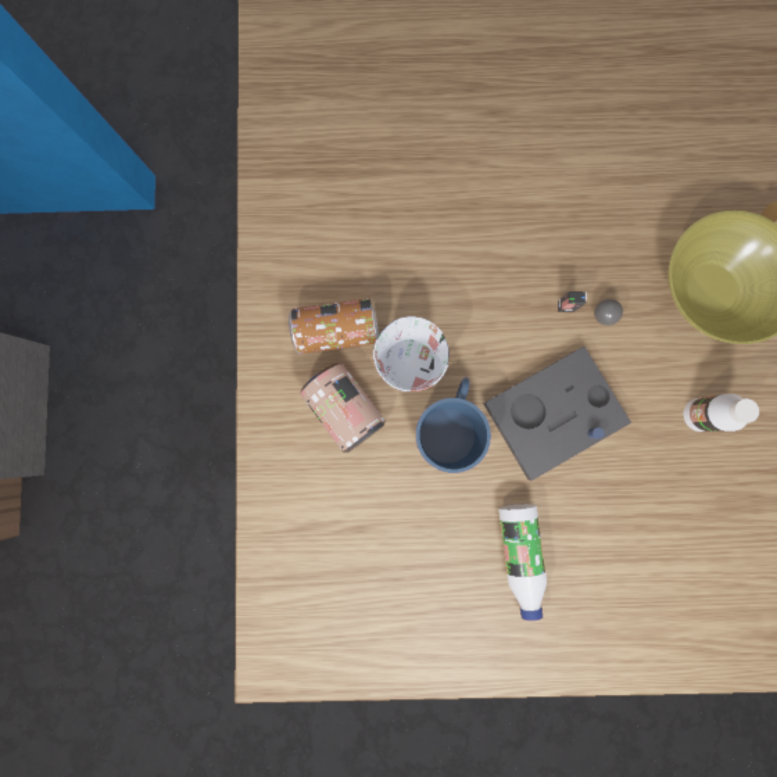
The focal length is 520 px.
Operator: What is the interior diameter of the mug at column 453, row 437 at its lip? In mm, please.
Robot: 89 mm
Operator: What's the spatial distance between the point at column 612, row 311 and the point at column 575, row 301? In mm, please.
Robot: 60 mm
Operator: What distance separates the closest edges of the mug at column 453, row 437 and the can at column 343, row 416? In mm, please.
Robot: 44 mm
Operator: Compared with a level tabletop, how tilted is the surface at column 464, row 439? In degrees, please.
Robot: 0 deg
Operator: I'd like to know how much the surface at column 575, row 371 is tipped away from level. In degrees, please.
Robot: 0 deg
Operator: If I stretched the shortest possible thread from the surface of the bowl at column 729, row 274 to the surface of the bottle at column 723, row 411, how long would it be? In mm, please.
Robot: 70 mm
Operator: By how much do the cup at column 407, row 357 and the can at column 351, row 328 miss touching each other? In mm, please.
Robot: 10 mm
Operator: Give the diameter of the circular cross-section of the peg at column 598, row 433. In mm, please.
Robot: 15 mm
